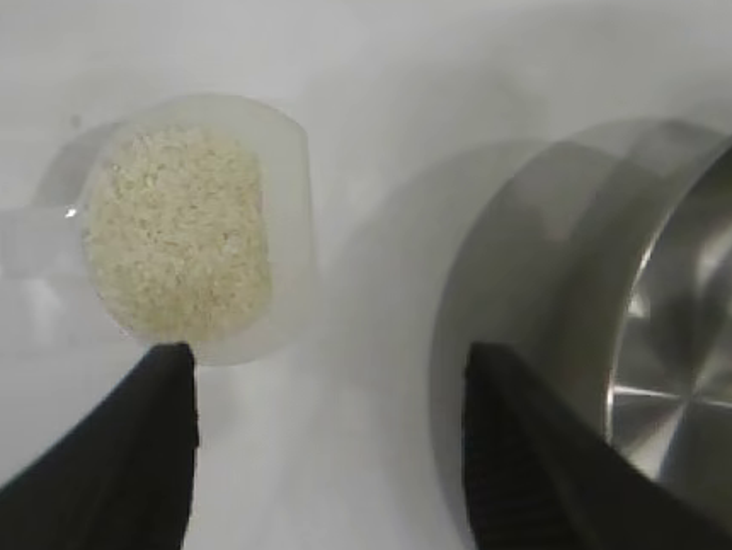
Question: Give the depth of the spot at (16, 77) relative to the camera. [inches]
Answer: 10.8 inches

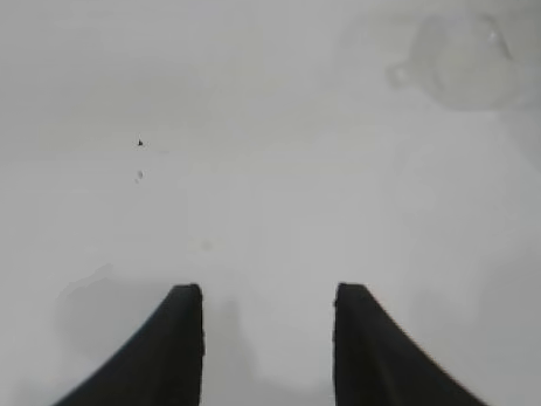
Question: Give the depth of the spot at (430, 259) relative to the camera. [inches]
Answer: 14.0 inches

